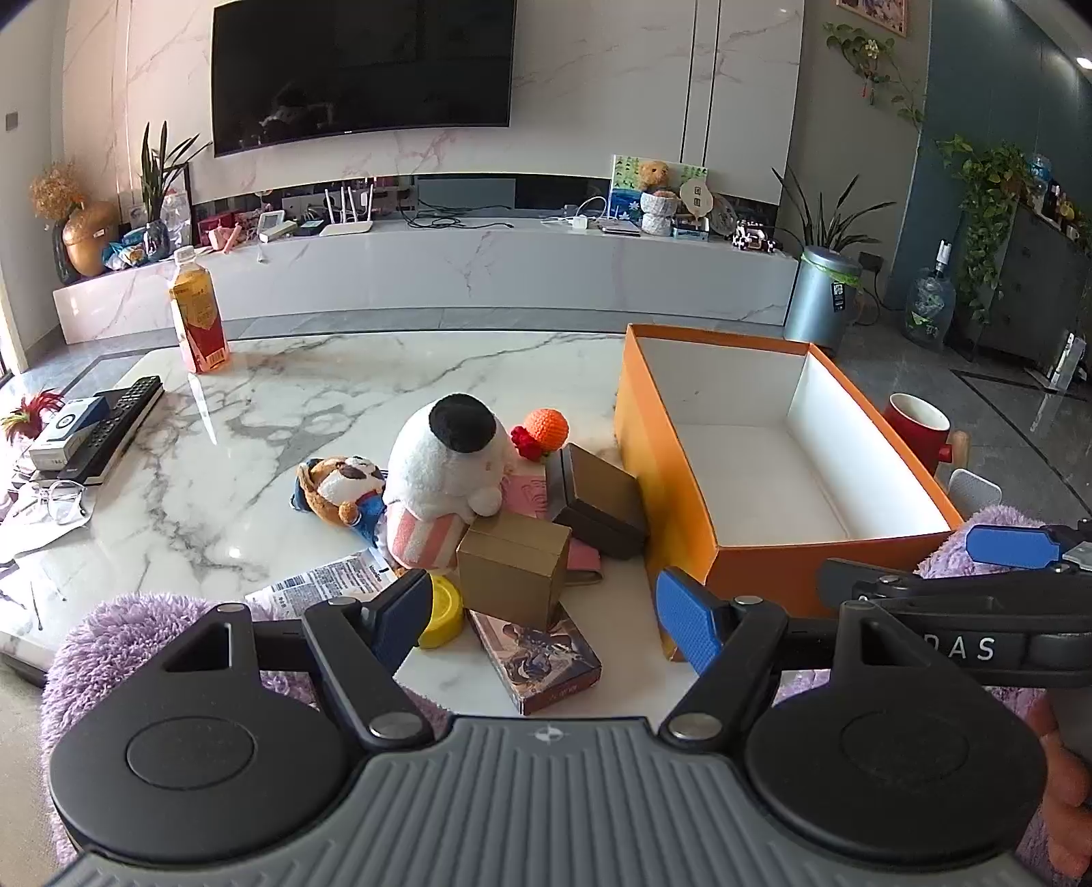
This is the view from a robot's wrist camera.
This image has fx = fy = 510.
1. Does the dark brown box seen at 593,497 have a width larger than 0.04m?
Yep
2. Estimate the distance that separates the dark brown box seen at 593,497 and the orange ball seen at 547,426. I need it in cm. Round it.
Roughly 11cm.
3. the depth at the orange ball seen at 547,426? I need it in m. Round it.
The orange ball seen at 547,426 sits about 0.44m away.
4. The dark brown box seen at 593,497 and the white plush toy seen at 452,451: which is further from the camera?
The more distant is the dark brown box.
